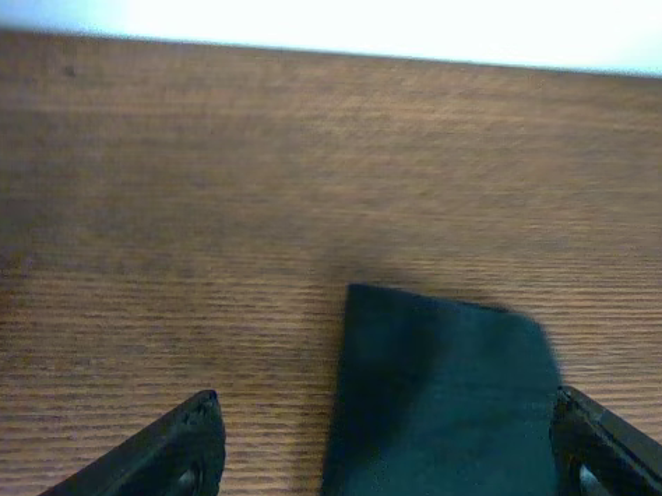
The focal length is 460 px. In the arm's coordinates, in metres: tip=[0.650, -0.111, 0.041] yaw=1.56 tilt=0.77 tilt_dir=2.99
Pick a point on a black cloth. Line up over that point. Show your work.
Black cloth: pixel (450, 376)
Spot straight below the gripper: (369, 408)
Gap right in the image ≈ 0.024 m
Gap up in the image ≈ 0.009 m
Image right, in the arm's axes = (cos(yaw), sin(yaw)) = (cos(1.56), sin(1.56)) = (0.011, 1.000)
Image up, in the arm's axes = (-sin(yaw), cos(yaw)) = (-1.000, 0.011)
Move = gap right × image right + gap up × image up = 0.024 × (0.011, 1.000) + 0.009 × (-1.000, 0.011) = (-0.009, 0.024) m
Target = tip + move = (0.650, -0.111) + (-0.009, 0.024) = (0.641, -0.087) m
Length of the move = √((-0.009)² + 0.024²) = 0.026 m
Lined up to begin with (within 0.02 m)? 0.026 ≥ 0.02, so no
